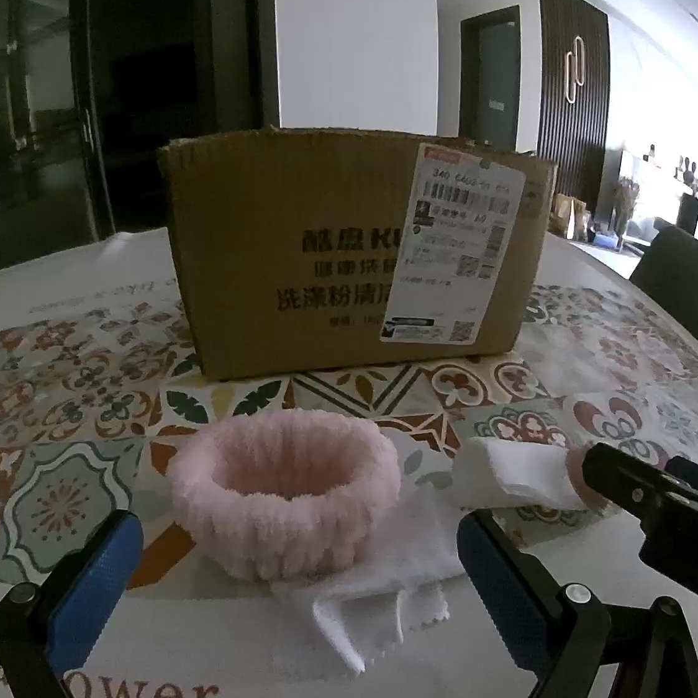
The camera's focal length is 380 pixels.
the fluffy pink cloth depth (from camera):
0.120 metres
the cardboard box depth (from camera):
0.177 metres
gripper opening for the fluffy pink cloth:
0.081 metres
